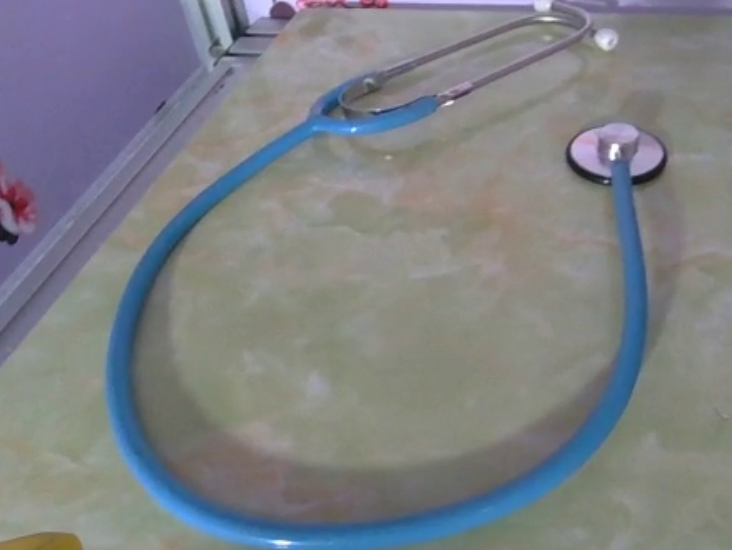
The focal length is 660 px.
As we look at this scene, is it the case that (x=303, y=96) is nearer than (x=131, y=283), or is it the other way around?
(x=131, y=283)

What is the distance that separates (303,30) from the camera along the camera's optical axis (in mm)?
455

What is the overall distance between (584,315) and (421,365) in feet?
0.212

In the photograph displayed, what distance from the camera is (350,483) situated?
208mm

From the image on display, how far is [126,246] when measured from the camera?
31.5 cm

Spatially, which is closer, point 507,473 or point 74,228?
point 507,473

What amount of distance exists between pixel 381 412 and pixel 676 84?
0.821 feet

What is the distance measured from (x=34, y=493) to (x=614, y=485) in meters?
0.192

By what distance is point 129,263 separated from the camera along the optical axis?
1.002 feet

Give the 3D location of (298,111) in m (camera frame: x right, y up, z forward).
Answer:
(-0.037, 0.092, 0.381)

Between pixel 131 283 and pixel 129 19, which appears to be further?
pixel 129 19

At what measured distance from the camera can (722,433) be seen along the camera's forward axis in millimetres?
200

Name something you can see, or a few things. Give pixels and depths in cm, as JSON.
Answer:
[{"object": "blue stethoscope", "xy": [371, 530], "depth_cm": 18.9}]

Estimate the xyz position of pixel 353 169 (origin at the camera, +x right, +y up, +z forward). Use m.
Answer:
(-0.006, 0.052, 0.331)

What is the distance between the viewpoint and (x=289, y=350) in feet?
0.832

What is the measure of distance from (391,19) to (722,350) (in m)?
0.318

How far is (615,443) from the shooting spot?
20.4 cm

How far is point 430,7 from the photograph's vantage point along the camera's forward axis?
1.506 feet
